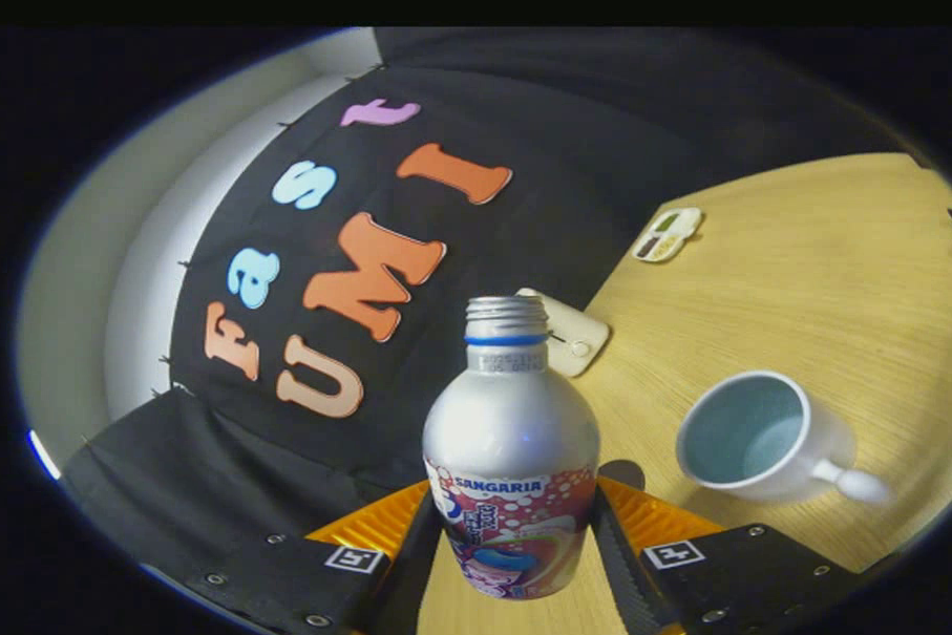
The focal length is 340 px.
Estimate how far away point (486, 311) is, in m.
0.10
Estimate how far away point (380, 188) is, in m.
0.59
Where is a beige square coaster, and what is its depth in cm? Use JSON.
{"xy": [576, 338], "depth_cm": 45.3}
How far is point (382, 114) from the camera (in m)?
0.51
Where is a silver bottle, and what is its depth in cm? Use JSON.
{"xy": [510, 432], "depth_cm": 9.7}
